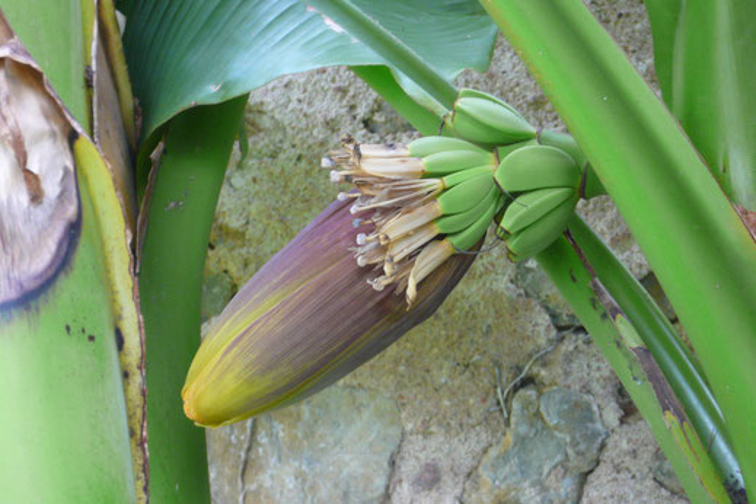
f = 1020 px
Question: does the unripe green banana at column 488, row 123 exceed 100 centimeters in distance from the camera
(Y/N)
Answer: N

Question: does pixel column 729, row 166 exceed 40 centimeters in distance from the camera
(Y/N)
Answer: Y

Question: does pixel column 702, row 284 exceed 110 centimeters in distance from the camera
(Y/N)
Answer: N

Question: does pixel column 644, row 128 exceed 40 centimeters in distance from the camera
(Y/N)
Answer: Y

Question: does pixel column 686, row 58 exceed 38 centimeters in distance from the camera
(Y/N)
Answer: Y

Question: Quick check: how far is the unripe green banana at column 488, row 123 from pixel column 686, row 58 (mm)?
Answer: 149 millimeters

